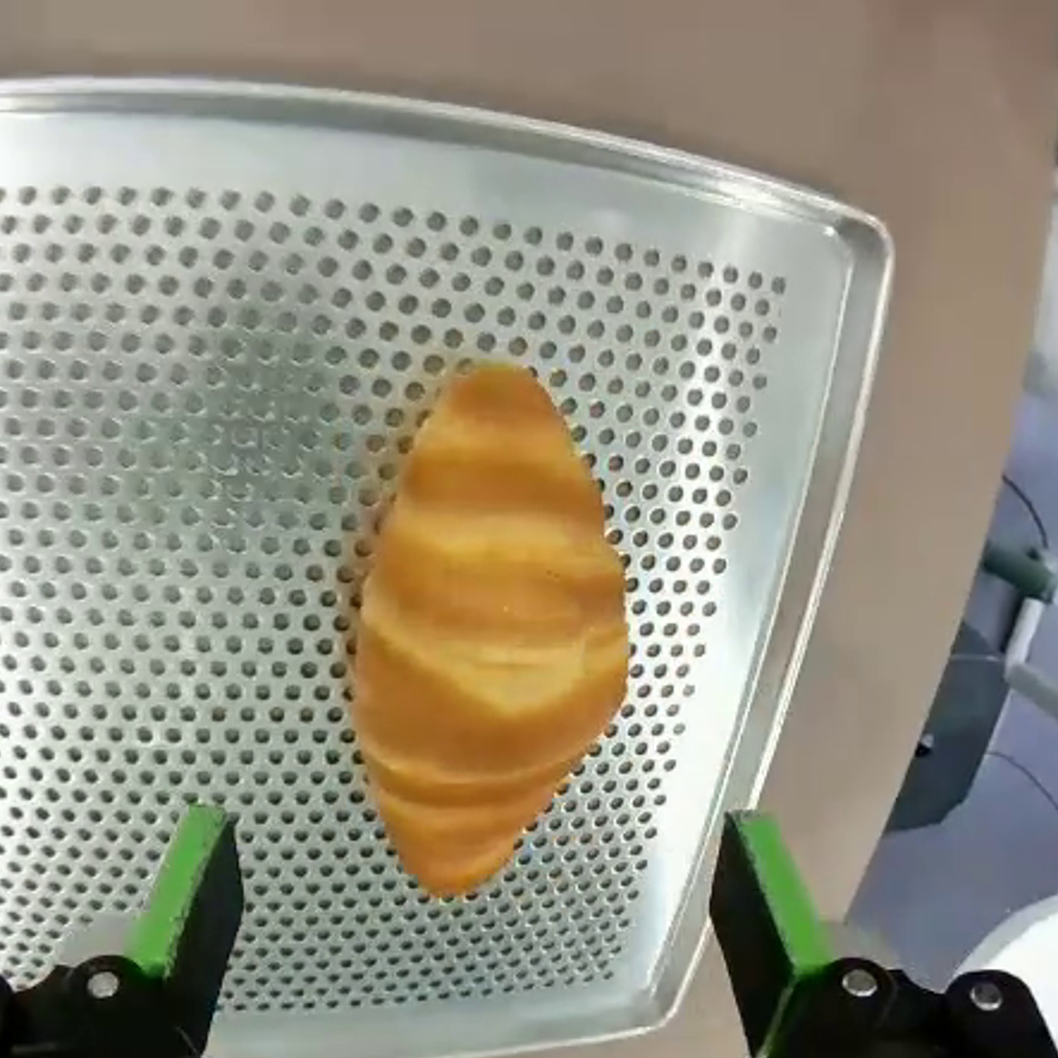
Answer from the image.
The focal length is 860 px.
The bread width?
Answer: 6.3 cm
